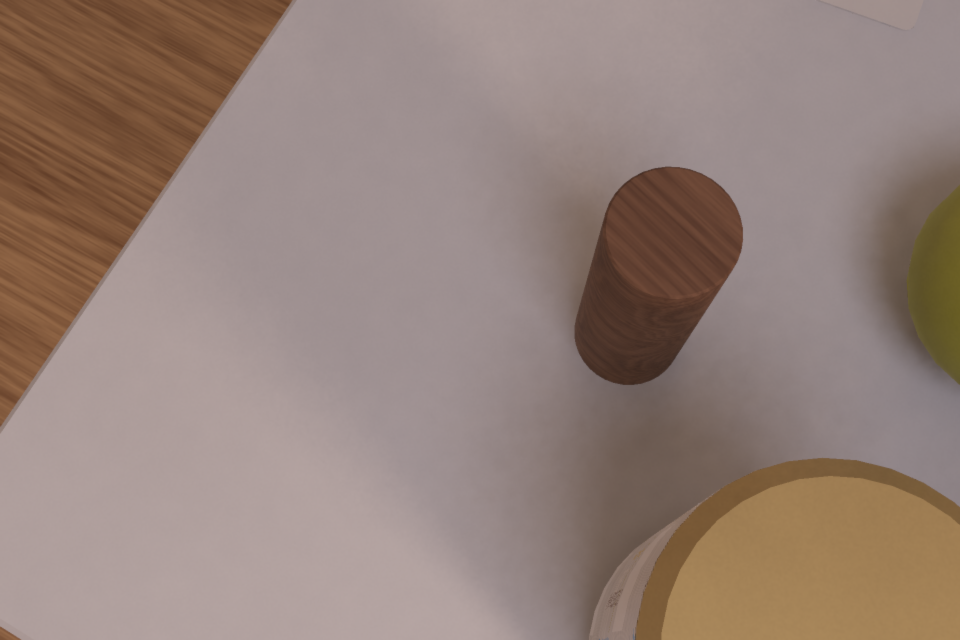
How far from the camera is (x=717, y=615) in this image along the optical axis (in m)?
0.22

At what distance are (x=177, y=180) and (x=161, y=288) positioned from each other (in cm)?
3.3

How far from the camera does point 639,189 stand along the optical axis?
26.4cm

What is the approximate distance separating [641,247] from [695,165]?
4.20 inches

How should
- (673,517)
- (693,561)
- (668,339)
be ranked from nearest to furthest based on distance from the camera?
(693,561) → (668,339) → (673,517)

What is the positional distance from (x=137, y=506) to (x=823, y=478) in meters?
0.19

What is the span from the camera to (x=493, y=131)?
0.36m

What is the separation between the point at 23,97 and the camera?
1235 millimetres

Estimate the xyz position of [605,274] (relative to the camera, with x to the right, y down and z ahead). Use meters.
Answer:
(0.028, -0.010, 0.270)

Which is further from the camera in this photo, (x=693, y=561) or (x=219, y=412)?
(x=219, y=412)

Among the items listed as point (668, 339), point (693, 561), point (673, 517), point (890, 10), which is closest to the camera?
point (693, 561)

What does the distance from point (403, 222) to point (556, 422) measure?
0.240 feet

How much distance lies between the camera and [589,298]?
0.30 meters

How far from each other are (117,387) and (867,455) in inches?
8.24

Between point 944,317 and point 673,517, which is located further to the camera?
point 673,517

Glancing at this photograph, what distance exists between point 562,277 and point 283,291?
0.08 metres

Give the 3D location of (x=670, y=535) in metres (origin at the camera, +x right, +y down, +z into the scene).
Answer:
(0.036, 0.041, 0.229)

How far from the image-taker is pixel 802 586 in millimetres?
219

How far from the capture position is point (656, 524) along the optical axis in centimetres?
33.1

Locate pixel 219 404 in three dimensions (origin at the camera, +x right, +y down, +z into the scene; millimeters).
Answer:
(-73, 24, 340)

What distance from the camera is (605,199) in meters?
0.36

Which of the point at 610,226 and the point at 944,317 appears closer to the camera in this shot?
the point at 610,226

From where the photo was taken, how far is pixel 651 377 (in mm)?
336
